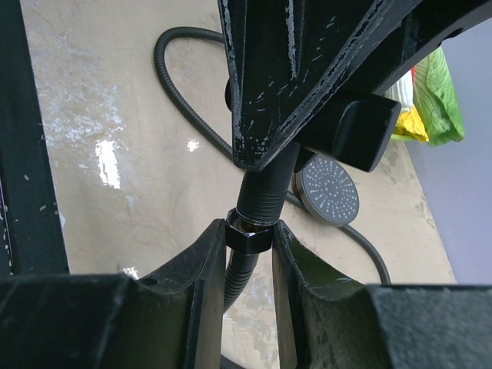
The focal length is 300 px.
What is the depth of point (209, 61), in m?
0.449
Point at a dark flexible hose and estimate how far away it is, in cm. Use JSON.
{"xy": [240, 274], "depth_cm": 14.7}
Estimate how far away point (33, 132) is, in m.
0.304
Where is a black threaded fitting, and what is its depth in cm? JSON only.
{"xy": [264, 188], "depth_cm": 12.2}
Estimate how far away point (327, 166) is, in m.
0.484
